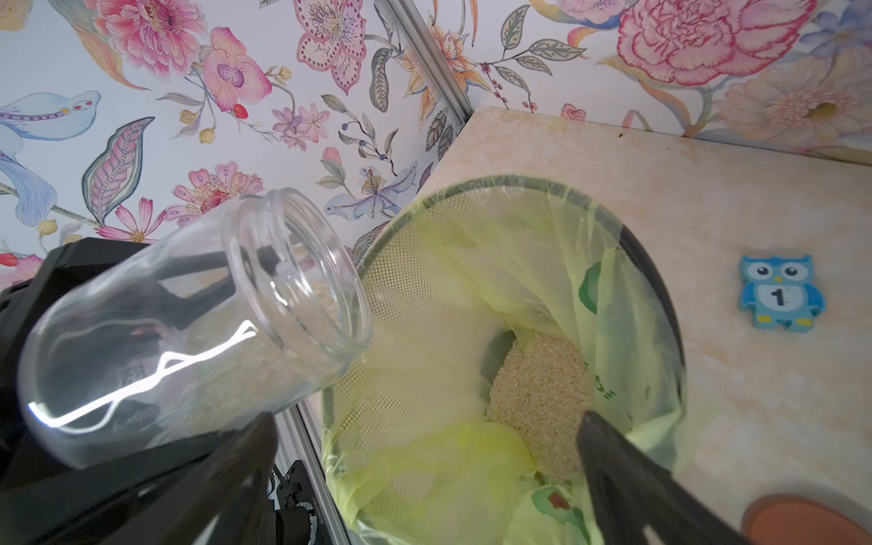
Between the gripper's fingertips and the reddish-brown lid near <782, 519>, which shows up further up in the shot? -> the gripper's fingertips
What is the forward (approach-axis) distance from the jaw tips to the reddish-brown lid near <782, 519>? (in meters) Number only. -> 0.073
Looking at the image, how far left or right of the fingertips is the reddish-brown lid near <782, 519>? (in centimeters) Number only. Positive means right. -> 28.6
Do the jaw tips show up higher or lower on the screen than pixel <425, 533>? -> higher
